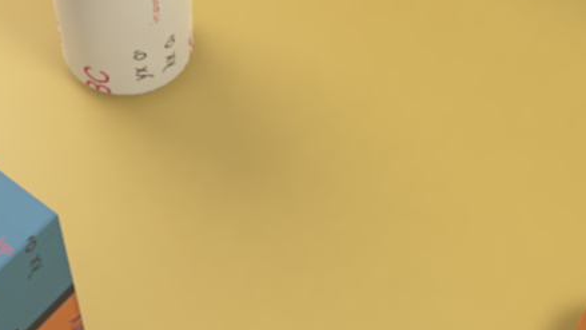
Can you tell how far point [195, 14] is from the camera?
Answer:
about 62.8 centimeters
Along the viewing direction, how far away is point [414, 250]?
Answer:
about 55.8 centimeters
If I'm looking through this camera, how far away is point [14, 257]?
Answer:
about 35.1 centimeters
